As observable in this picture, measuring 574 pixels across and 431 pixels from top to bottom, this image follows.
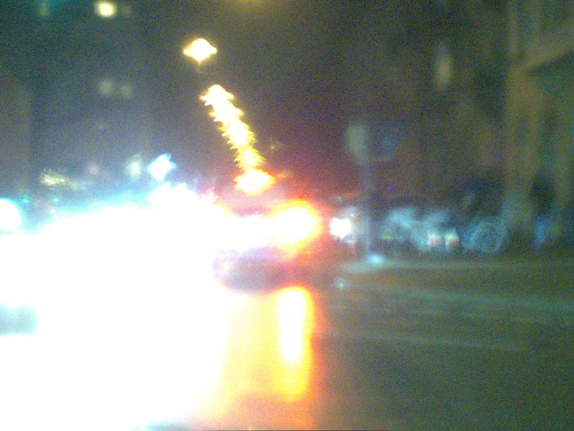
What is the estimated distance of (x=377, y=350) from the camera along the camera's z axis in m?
11.7

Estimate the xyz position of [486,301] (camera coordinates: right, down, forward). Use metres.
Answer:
(2.97, 1.28, 18.31)

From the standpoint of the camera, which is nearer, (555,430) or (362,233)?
(555,430)

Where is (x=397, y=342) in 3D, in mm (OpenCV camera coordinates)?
(1152, 1308, 12811)

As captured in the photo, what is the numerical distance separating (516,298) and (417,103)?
139 ft

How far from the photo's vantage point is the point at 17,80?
69.7m

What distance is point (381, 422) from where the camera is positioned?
25.8ft

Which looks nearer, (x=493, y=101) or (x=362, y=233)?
(x=362, y=233)

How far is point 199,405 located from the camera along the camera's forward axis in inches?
340

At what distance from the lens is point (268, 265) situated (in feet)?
77.3

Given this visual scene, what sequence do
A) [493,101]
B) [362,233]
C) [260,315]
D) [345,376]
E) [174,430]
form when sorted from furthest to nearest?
[493,101], [362,233], [260,315], [345,376], [174,430]

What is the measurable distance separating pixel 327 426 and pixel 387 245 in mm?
19548

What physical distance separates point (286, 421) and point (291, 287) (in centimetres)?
1556

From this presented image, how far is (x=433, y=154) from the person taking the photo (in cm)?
5928

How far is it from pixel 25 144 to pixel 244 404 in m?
63.6

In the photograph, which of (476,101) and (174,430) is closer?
(174,430)

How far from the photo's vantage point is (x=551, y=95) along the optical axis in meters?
35.7

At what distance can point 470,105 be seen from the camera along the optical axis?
4384 cm

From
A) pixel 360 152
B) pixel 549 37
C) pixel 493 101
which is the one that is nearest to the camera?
pixel 360 152

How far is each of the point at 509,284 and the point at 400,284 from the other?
7.62 feet

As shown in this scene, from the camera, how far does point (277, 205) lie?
23602mm

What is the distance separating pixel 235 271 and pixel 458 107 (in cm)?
3040

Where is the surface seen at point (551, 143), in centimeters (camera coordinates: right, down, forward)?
(779, -211, 3615)
